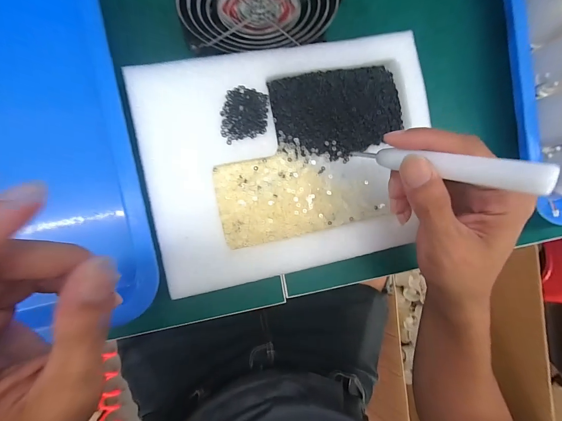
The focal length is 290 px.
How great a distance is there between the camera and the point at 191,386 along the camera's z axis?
0.391 meters

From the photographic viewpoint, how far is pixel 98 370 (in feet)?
0.444

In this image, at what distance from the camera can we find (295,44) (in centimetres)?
25.1

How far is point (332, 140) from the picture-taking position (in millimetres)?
257

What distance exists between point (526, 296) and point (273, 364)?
65.9 cm

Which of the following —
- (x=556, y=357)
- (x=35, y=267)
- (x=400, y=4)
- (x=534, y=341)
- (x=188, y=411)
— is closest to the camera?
(x=35, y=267)

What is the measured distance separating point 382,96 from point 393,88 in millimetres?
19

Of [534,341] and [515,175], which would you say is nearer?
[515,175]

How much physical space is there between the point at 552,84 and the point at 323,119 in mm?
244

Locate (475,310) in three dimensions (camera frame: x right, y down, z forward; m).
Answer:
(0.146, 0.075, 0.217)

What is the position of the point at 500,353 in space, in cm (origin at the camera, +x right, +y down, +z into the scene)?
(57.8, 37.6, 76.4)

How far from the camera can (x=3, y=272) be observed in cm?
11.5

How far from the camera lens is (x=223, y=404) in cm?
36.5

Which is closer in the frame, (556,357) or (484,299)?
(484,299)

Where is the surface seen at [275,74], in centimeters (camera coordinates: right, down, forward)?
(-0.5, -11.5, 24.4)

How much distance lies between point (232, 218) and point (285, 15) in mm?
162

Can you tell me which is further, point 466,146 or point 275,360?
point 275,360

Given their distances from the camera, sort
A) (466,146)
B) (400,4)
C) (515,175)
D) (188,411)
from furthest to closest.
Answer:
(188,411) > (400,4) > (466,146) > (515,175)

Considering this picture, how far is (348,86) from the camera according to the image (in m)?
0.252

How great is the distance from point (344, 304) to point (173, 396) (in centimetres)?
27.7

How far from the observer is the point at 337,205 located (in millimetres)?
263

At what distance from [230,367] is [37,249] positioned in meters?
0.348

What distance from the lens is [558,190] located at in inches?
11.29
